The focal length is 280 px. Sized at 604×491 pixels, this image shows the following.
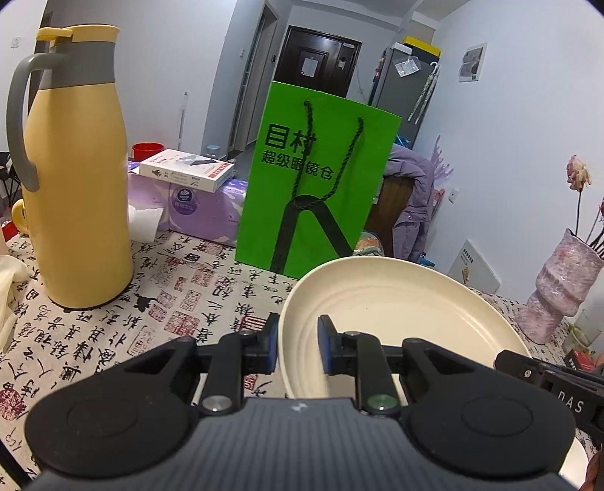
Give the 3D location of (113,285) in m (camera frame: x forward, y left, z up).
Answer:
(0.292, 0.232, -0.043)

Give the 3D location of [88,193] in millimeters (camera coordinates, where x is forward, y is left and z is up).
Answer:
(217, 210, 57)

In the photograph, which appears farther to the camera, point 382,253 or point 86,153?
point 382,253

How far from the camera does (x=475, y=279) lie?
4.036ft

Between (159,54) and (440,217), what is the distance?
2867 millimetres

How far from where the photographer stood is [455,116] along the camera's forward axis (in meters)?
1.808

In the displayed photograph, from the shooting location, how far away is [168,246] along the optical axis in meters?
0.419

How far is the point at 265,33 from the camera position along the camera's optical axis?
118.74 inches

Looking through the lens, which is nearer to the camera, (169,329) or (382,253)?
(169,329)

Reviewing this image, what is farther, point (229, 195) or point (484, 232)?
point (484, 232)

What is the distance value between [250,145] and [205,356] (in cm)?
440.7

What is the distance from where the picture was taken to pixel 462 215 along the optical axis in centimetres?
153.8

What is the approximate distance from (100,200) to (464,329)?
0.367 meters

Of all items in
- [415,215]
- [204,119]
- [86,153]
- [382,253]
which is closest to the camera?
[86,153]

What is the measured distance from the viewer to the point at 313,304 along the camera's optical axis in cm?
18.7

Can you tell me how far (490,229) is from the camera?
1227 millimetres

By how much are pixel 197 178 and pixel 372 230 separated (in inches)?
32.84

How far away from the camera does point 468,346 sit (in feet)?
0.624

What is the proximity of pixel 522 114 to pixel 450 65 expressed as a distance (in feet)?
4.601

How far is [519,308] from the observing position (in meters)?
0.543

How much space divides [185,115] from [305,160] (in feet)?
8.244

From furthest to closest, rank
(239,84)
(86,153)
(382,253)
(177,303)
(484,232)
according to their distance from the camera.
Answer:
(239,84), (484,232), (382,253), (177,303), (86,153)

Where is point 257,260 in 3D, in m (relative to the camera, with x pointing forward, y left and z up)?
(0.436, 0.067, -0.015)
